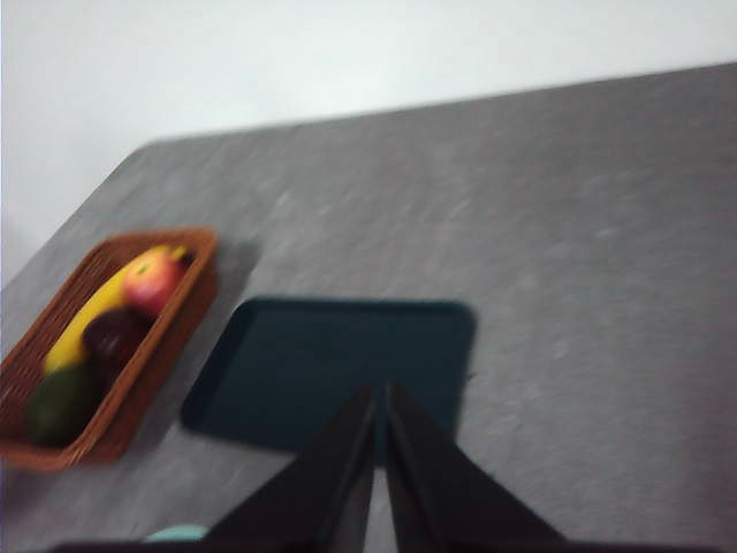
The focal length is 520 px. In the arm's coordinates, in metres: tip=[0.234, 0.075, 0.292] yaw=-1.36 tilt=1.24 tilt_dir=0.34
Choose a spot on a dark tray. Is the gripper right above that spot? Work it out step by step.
Dark tray: pixel (335, 369)
Spot straight below the gripper: below the picture
Offset right in the picture ≈ -0.136 m
Offset up in the picture ≈ 0.230 m
Picture right, in the arm's axes = (cos(yaw), sin(yaw)) = (cos(-1.36), sin(-1.36)) = (0.209, -0.978)
Picture up, in the arm's axes = (-sin(yaw), cos(yaw)) = (0.978, 0.209)
Move = offset right × picture right + offset up × picture up = -0.136 × (0.209, -0.978) + 0.230 × (0.978, 0.209) = (0.197, 0.181) m
Goal = tip + move = (0.234, 0.075) + (0.197, 0.181) = (0.431, 0.256) m
Distance to move = √(0.197² + 0.181²) = 0.268 m
Lined up (within 0.02 m)? 0.268 ≥ 0.02, so no
